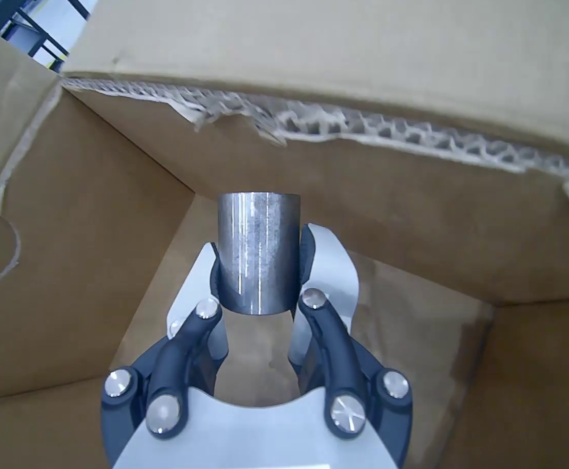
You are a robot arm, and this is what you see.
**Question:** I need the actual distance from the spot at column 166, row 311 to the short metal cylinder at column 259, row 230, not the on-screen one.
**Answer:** roughly 7.8 inches

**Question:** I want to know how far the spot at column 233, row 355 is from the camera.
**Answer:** Maybe 8.5 inches.

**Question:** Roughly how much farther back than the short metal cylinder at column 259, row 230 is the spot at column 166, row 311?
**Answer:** Just about 5.6 inches.

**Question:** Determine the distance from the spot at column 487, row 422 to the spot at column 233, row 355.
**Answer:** I get 7.2 inches.

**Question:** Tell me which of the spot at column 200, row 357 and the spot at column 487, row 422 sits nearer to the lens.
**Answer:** That's the spot at column 200, row 357.

